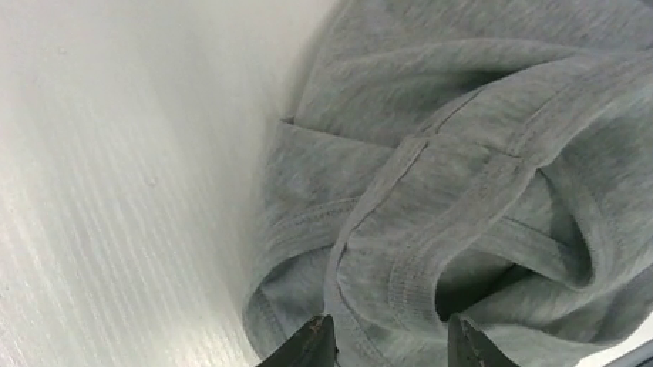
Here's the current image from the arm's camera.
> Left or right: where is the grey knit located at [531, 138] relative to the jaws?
right
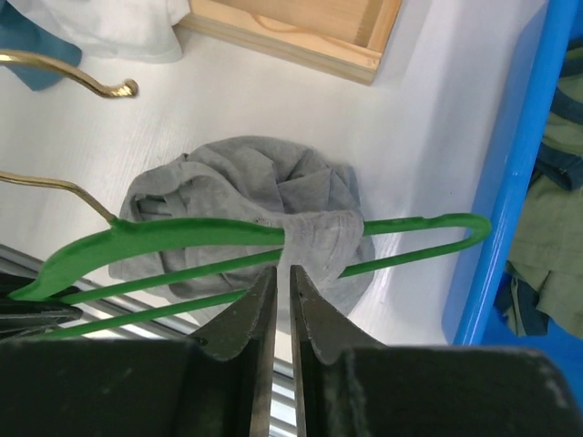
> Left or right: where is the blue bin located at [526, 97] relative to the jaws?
right
